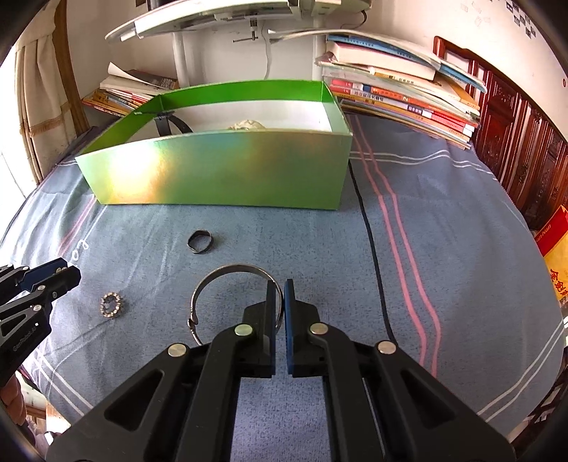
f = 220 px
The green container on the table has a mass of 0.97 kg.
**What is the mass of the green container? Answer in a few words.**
0.97 kg

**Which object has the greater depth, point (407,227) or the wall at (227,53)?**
the wall at (227,53)

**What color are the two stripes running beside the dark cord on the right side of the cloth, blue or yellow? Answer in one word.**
Pink

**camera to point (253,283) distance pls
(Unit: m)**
roughly 0.148 m

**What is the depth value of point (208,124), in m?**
roughly 0.323 m

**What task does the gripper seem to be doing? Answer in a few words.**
Picking up a bangle

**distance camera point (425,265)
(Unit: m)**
roughly 0.150 m

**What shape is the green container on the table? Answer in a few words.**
Rectangular, with an open top

